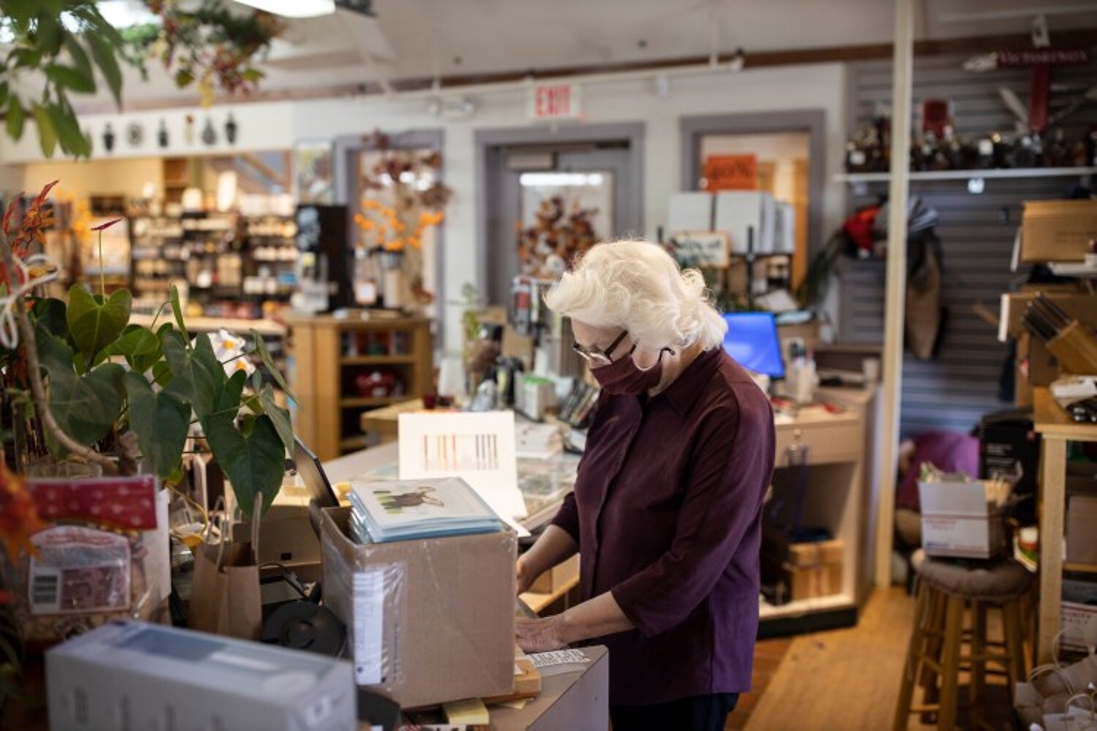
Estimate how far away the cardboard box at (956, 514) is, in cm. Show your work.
Edges: (920, 519), (1002, 519)
Physical size ≈ 28.7 cm
Apparent size = 1002 - 920 = 82 px
Focal length ≈ 1040 px
Depth = focal length · physical size / apparent size = 1040 · 28.7 / 82 = 364.0 cm
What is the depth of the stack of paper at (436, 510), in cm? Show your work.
Edges: (349, 524), (501, 518)
Physical size ≈ 22.2 cm
Apparent size = √((501 - 349)² + (524 - 518)²) = 152 px
Depth = focal length · physical size / apparent size = 1040 · 22.2 / 152 = 151.9 cm
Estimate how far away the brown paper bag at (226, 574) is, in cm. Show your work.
Edges: (257, 495), (256, 638)
Physical size ≈ 20.2 cm
Apparent size = √((257 - 256)² + (638 - 495)²) = 143 px
Depth = focal length · physical size / apparent size = 1040 · 20.2 / 143 = 146.9 cm
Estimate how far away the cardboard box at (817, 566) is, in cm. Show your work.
Edges: (814, 541), (814, 598)
Physical size ≈ 27.5 cm
Apparent size = 598 - 541 = 57 px
Depth = focal length · physical size / apparent size = 1040 · 27.5 / 57 = 501.8 cm
